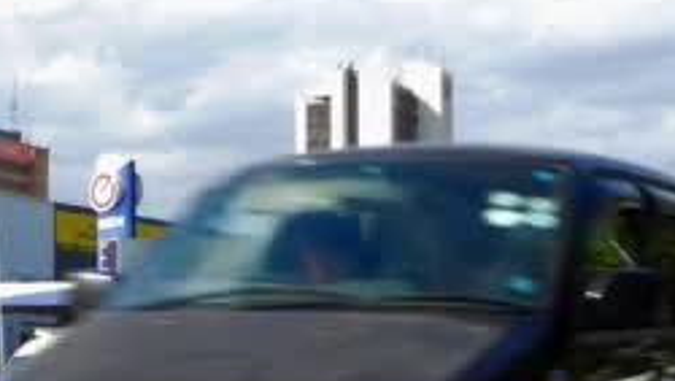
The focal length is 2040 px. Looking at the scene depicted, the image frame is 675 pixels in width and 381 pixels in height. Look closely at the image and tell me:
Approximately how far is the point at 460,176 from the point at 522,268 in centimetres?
55

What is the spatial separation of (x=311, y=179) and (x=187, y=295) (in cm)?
73

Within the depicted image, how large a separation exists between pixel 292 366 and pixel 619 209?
6.37ft

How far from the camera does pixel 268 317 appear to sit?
6.45m

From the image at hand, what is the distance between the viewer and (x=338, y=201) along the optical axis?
710cm

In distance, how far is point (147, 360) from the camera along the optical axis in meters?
6.14

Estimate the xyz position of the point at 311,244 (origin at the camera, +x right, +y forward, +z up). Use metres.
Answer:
(-0.09, 6.92, -0.18)

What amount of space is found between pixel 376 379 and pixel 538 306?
0.85 m

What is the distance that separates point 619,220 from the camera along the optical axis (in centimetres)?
743

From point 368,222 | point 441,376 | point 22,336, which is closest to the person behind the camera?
point 441,376

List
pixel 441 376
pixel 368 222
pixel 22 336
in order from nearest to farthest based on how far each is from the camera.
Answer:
pixel 441 376 < pixel 368 222 < pixel 22 336

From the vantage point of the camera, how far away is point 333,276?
22.2 feet

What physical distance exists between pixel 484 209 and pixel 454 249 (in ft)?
0.79

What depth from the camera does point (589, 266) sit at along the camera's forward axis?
22.6 feet

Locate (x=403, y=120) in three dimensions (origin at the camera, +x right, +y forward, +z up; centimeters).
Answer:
(88, 2727, 93)

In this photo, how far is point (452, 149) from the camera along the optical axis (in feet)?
24.4

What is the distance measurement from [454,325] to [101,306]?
1368mm

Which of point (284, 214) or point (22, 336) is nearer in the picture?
point (284, 214)

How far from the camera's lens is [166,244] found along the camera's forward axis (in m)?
7.30

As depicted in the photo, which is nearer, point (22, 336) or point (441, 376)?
point (441, 376)

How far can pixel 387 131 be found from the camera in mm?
25979

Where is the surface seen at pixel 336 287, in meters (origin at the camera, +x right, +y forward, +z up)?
(0.00, 6.69, -0.32)

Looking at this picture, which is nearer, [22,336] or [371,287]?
[371,287]
